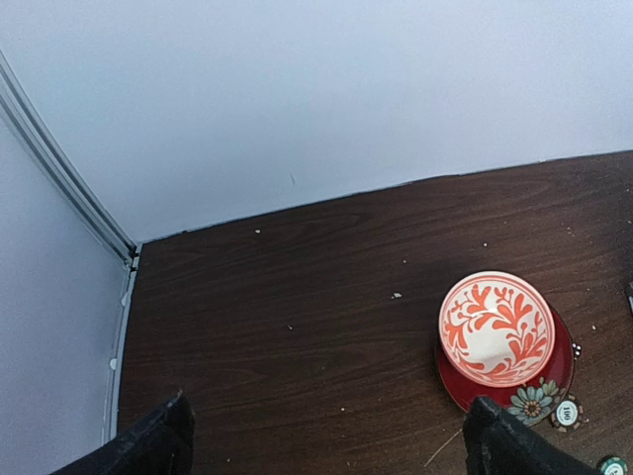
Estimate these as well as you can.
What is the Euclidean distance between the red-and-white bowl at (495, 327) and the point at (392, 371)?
11.7 centimetres
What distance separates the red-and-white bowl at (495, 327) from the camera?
Approximately 30.7 centimetres.
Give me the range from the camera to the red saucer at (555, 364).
The camera is 27.8 centimetres from the red saucer at (555, 364).
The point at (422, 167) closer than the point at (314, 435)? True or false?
False
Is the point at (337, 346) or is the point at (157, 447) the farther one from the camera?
The point at (337, 346) is farther.
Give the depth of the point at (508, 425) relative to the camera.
The camera is 6.9 centimetres from the point at (508, 425).
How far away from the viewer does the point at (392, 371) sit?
Close to 32.1 centimetres.
